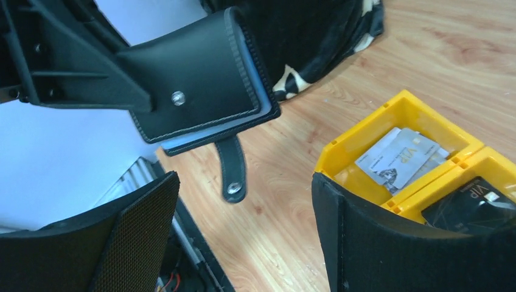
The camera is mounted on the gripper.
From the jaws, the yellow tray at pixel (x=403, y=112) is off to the right as seen in the photo.
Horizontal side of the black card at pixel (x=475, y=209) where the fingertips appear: left
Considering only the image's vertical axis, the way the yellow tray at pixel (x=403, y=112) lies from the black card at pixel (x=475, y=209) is up.
